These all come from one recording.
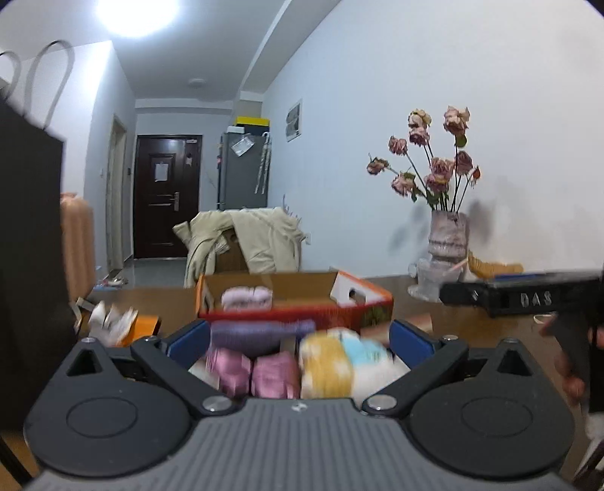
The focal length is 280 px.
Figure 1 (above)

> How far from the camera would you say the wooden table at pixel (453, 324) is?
0.53 m
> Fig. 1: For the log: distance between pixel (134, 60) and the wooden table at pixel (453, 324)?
3.91 m
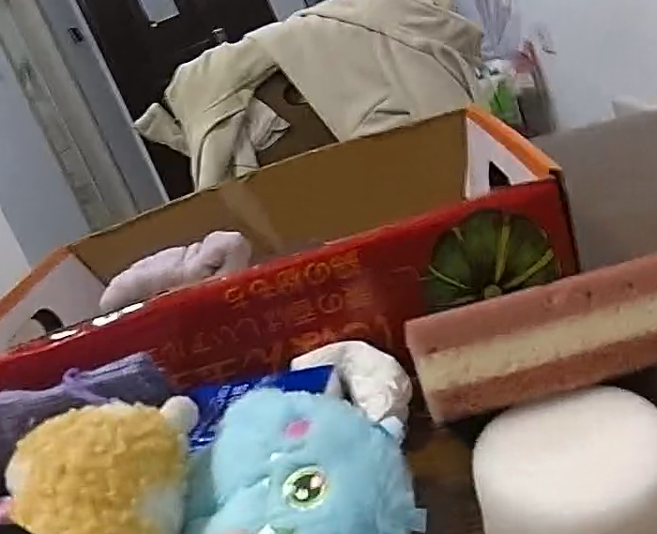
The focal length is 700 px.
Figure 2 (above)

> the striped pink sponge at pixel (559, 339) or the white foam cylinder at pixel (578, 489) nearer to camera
the white foam cylinder
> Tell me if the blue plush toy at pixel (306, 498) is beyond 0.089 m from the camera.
yes
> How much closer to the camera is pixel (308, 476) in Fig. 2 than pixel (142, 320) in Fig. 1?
0.23 m
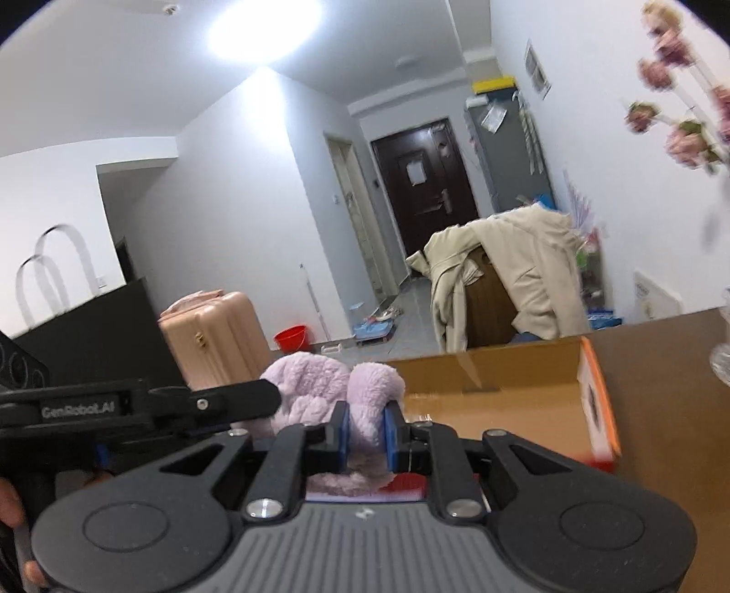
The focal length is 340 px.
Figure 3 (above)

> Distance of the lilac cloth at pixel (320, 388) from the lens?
0.17 m
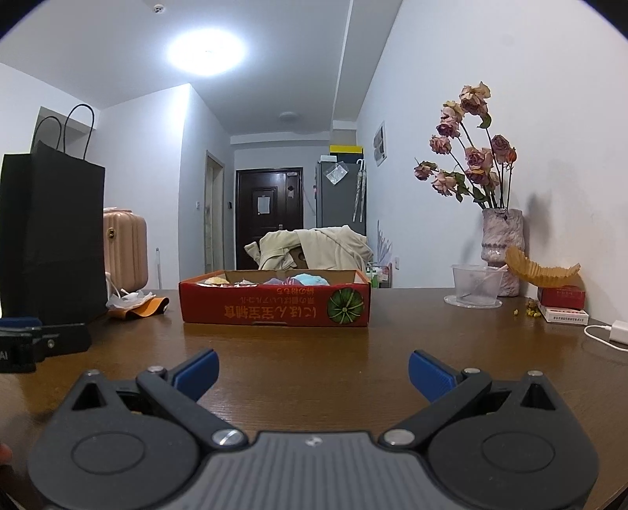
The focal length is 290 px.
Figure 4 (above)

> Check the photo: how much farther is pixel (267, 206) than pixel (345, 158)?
1.71 m
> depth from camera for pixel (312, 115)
3.82 m
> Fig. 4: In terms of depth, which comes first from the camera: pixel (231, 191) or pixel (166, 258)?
pixel (166, 258)
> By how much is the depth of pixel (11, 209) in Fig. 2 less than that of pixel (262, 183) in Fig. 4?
2.07 m
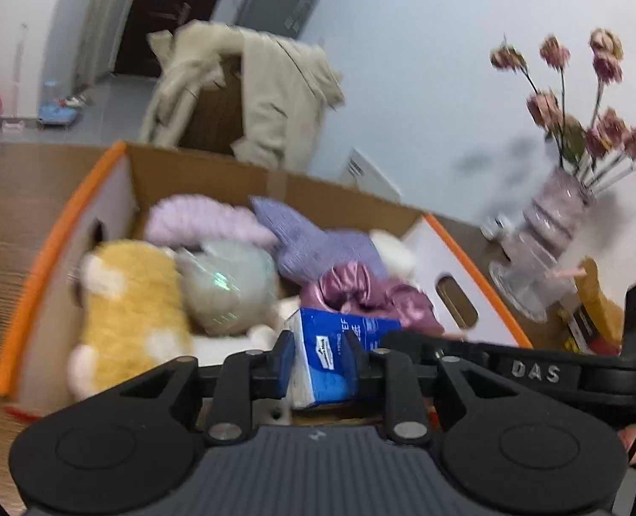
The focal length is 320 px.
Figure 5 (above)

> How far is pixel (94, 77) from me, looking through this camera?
2.58 m
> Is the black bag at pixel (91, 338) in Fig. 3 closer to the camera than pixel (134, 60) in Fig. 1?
yes
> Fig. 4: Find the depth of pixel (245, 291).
0.47 m
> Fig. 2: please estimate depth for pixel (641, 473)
0.16 m
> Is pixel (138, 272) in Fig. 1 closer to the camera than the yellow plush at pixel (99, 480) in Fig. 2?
no
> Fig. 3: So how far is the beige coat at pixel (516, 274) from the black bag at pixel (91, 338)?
1.09 m
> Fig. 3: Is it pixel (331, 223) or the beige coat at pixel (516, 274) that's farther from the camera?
pixel (331, 223)
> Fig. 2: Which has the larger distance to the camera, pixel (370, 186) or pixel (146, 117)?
pixel (146, 117)
